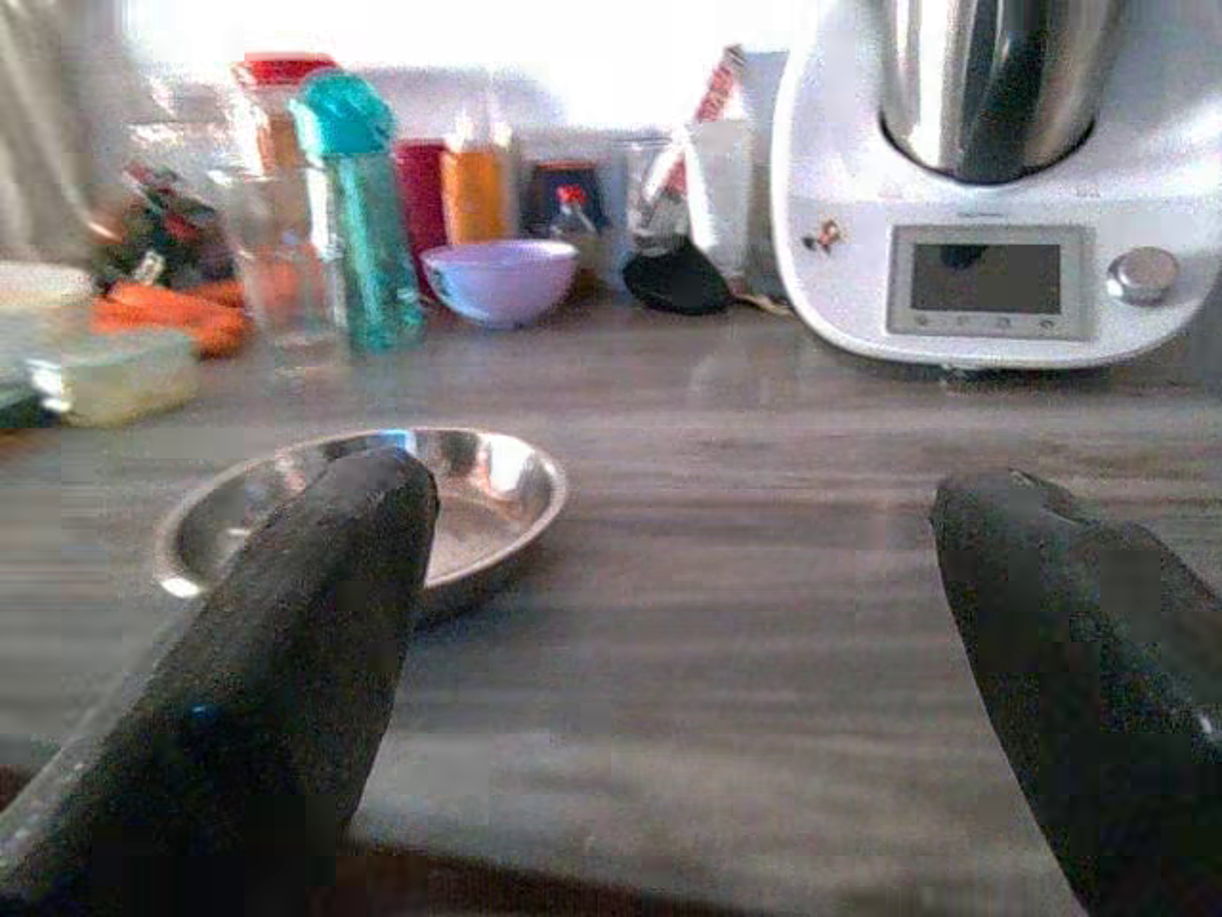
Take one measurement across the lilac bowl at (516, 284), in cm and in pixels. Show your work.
Physical size ≈ 11.5 cm
Edges: (430, 284), (569, 284)
Size in pixels = 569 - 430 = 139 px
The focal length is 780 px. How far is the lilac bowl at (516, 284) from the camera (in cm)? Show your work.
Distance from the camera = focal length · physical size / size in pixels = 780 · 11.5 / 139 = 64.5 cm
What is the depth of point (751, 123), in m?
0.720
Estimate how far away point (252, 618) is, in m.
0.064
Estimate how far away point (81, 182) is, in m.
0.956
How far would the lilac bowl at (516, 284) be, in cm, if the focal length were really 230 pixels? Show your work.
Distance from the camera = focal length · physical size / size in pixels = 230 · 11.5 / 139 = 19.0 cm
